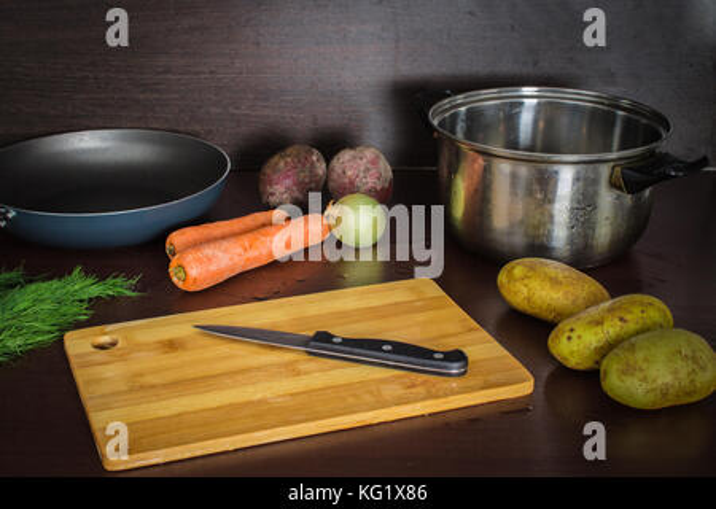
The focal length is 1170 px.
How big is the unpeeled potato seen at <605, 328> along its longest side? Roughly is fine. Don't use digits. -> ten centimetres
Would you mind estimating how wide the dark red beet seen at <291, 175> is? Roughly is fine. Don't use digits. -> seven centimetres
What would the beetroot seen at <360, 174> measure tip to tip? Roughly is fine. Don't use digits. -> seven centimetres
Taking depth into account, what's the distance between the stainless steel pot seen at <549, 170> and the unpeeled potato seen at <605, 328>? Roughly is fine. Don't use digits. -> eighteen centimetres
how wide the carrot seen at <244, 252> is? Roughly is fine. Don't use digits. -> three centimetres
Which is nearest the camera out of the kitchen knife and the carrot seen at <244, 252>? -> the kitchen knife
